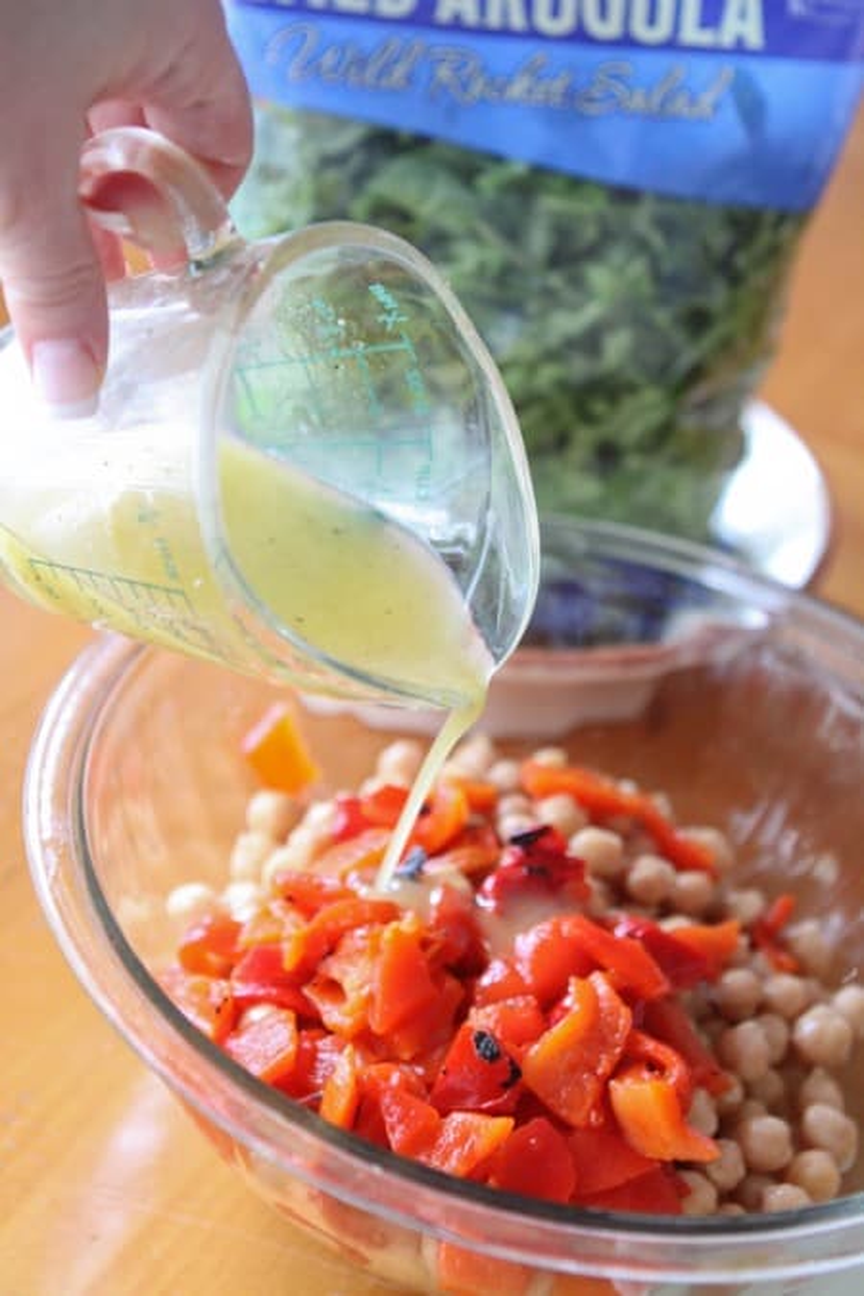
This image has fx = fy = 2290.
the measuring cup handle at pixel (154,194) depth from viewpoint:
48.4 cm
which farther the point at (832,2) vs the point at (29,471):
the point at (832,2)
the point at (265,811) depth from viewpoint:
67.5 cm
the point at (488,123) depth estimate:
71.8 cm
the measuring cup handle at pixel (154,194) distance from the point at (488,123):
25.5 cm
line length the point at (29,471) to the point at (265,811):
21.5 cm
